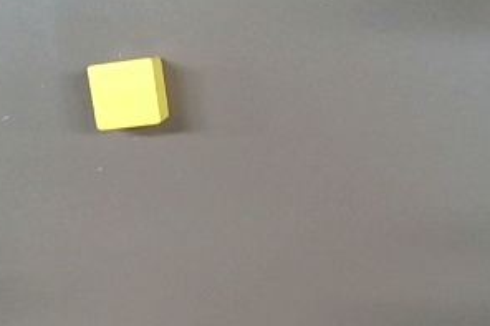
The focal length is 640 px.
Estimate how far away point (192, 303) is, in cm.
57.3
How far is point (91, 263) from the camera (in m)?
0.57
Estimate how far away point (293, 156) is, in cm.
53.4
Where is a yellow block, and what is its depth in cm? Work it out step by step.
Pixel: (126, 88)
Opposite edges: (91, 98), (165, 89)
Size in the image = √((165 - 91)² + (98 - 89)²) = 75 px
Real size ≈ 5.6 cm
Distance from the camera = focal length · real size / size in the image = 640 · 5.6 / 75 = 47.8 cm
